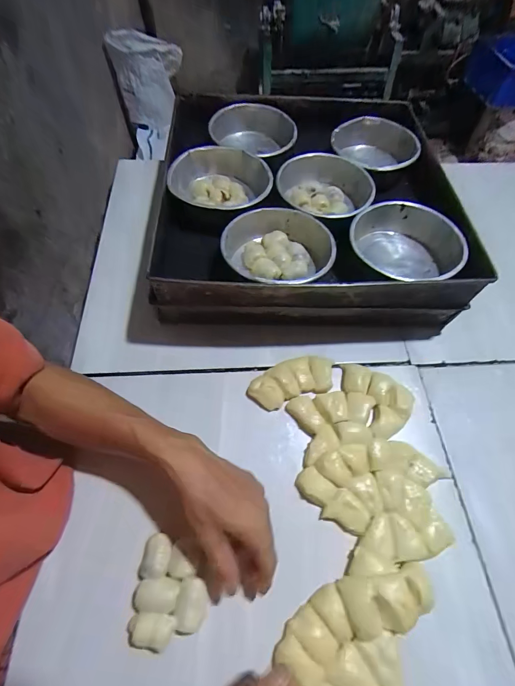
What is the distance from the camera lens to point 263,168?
0.54m

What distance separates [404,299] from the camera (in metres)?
0.45

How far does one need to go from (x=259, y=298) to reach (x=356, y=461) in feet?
0.78

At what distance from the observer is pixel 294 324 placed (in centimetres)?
51.0

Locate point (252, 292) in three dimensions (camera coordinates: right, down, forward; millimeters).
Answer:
(-5, -65, 416)

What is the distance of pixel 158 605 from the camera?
331 mm

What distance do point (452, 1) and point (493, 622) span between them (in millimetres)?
2758

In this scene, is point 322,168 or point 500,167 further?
point 500,167

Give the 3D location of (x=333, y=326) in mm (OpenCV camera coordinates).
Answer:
(120, -26, 519)

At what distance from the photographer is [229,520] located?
0.30m

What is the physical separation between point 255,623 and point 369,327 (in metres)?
0.44

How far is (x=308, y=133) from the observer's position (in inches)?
30.29

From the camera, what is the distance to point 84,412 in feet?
1.10

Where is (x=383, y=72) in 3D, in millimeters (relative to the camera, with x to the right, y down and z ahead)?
(853, -1825, 2213)

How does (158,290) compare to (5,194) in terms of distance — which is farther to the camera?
(5,194)

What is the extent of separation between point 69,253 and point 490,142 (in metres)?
2.62

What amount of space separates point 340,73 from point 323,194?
220.5 centimetres

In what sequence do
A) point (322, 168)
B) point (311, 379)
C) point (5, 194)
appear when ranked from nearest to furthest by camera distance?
1. point (311, 379)
2. point (322, 168)
3. point (5, 194)

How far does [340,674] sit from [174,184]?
0.68 meters

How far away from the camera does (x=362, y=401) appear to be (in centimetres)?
44.9

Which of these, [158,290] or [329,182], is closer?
[158,290]

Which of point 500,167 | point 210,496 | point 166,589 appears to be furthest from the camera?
point 500,167

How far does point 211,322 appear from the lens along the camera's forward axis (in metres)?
0.50
